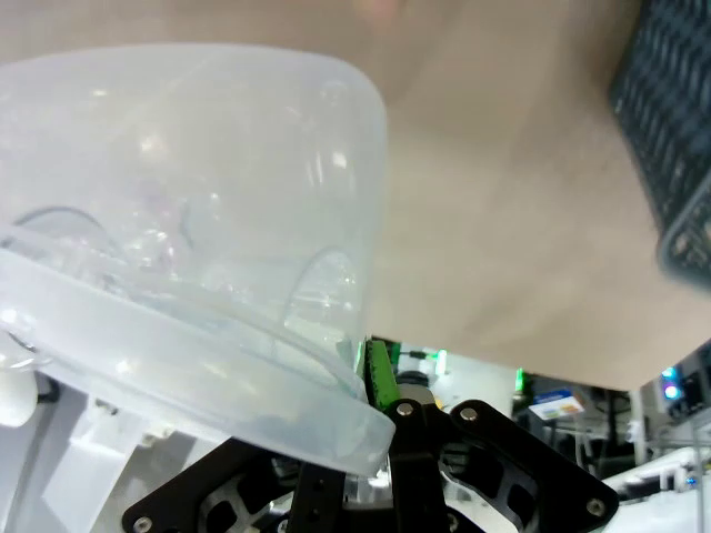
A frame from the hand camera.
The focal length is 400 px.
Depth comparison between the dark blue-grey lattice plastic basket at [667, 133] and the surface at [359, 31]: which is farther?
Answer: The surface at [359, 31].
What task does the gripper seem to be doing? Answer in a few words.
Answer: handling a clear plastic container
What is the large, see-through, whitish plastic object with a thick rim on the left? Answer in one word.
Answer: container
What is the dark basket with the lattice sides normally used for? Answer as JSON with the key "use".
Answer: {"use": "holding or storing items"}
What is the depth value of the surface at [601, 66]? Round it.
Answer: ~0.19 meters.
